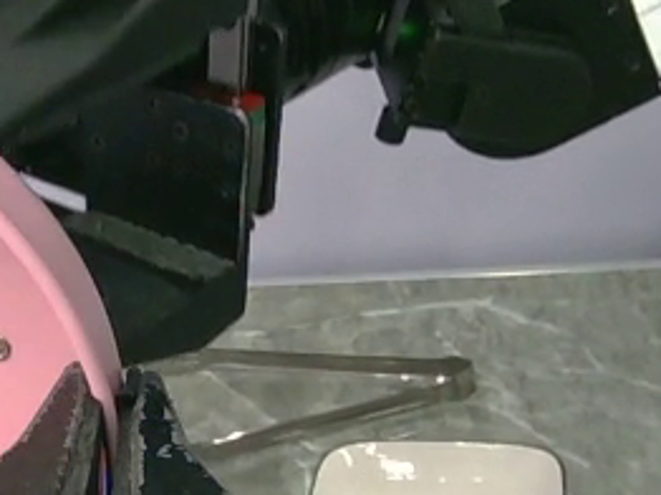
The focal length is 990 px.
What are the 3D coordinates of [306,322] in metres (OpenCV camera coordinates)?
(-0.021, 0.062, 0.824)

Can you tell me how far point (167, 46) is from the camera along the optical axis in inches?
7.45

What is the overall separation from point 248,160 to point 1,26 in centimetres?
6.9

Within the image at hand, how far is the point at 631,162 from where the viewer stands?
79.7 centimetres

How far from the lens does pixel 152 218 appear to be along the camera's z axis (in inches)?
9.87

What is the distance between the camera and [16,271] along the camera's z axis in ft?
0.46

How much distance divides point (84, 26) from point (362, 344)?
0.62m

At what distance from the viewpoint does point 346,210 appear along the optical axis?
2.858ft

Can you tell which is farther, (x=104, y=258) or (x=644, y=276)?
(x=644, y=276)

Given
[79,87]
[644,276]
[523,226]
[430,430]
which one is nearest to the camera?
[79,87]

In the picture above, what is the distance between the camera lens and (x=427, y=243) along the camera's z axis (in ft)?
2.88

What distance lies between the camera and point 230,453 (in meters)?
0.72

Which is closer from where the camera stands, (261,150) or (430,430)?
(261,150)

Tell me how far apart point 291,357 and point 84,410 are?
67.4 cm

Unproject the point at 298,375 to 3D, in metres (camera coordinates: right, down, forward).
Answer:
(-0.026, 0.099, 0.776)

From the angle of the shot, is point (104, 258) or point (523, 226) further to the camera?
point (523, 226)

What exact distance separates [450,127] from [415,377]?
0.46 meters

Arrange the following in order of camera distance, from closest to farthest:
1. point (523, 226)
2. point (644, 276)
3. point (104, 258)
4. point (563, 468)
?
1. point (104, 258)
2. point (563, 468)
3. point (644, 276)
4. point (523, 226)

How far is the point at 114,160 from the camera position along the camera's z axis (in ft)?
0.82

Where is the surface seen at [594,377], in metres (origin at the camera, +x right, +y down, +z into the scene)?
(0.178, 0.090, 0.715)

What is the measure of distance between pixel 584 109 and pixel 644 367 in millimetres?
440

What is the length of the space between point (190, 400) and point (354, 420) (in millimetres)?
138

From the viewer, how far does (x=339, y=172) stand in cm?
84.8
